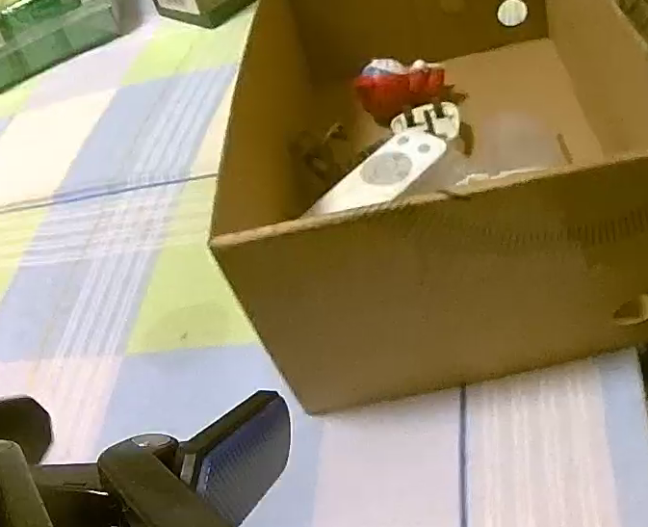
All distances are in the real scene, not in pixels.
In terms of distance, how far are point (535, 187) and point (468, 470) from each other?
0.14 meters

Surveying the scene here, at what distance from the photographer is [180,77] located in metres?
0.71

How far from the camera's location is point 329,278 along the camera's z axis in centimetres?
31.2

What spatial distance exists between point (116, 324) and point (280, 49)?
22.6cm

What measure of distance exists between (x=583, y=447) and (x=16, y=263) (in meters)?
0.47

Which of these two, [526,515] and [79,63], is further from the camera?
[79,63]

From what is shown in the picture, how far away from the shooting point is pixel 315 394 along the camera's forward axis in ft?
1.23

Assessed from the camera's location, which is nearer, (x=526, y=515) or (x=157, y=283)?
(x=526, y=515)

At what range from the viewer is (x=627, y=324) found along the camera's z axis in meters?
0.34

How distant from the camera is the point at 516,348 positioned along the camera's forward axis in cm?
34.6

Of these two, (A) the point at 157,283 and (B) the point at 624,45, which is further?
(A) the point at 157,283

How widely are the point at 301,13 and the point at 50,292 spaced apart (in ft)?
0.98

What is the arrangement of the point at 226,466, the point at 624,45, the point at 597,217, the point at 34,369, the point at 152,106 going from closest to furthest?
the point at 226,466, the point at 597,217, the point at 624,45, the point at 34,369, the point at 152,106

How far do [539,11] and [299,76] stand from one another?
0.685 feet

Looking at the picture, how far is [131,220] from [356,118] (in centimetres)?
19.9

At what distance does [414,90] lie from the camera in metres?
0.53

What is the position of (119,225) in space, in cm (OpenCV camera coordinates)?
(-16.6, -2.8, 56.7)

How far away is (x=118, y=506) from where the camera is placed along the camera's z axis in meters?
0.09

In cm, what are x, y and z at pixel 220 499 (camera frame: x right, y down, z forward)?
(-1.6, 3.4, 10.2)

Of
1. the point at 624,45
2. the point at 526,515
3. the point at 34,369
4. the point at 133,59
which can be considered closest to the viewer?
the point at 526,515

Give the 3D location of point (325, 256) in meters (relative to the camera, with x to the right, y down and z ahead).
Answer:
(0.001, -0.003, 0.304)

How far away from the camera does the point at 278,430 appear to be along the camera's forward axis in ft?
0.40

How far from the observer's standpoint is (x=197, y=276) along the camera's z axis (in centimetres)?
49.6
